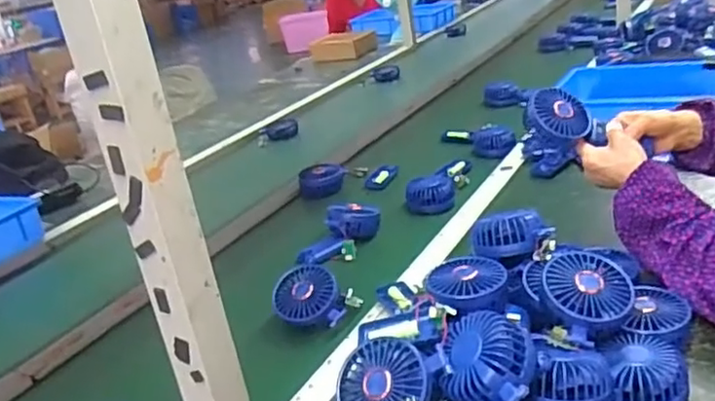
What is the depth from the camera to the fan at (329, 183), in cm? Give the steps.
Edges: (298, 185), (367, 171)
Physical size parallel to the image plane ≈ 13.9 cm
Apparent size = √((367 - 298)² + (185 - 171)²) = 70 px
Focal length ≈ 650 px
Distance from the camera = focal length × physical size / apparent size = 650 × 13.9 / 70 = 129.1 cm
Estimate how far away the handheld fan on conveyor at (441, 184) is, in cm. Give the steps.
Edges: (405, 206), (468, 177)
Physical size parallel to the image plane ≈ 12.8 cm
Apparent size = √((468 - 405)² + (206 - 177)²) = 69 px
Distance from the camera = focal length × physical size / apparent size = 650 × 12.8 / 69 = 120.6 cm
